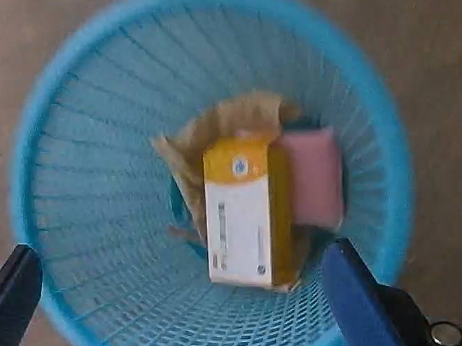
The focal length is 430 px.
Question: If an object at the centre and the sponge were listed from left to right, would the sponge be listed before or after the centre object?
Answer: After.

Question: To slide the sponge toward the centre of the photo, which side of it should you push on, left or right?
Answer: Right.

